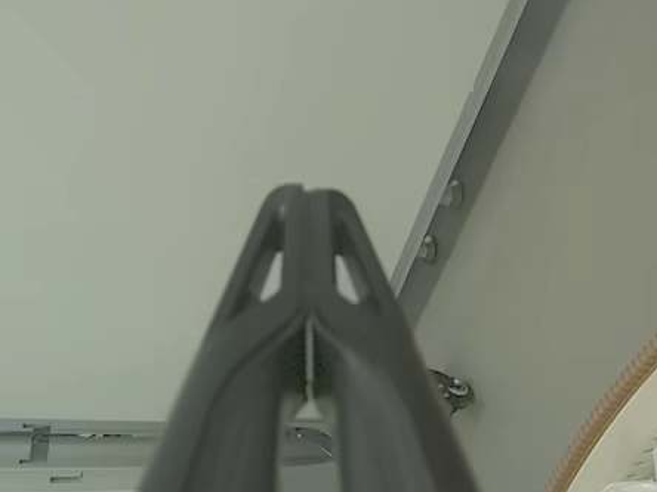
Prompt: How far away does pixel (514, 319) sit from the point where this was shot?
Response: 33.4 inches.

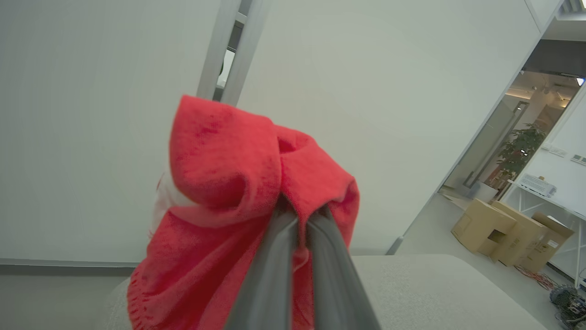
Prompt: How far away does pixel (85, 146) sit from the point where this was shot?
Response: 18.0 inches.

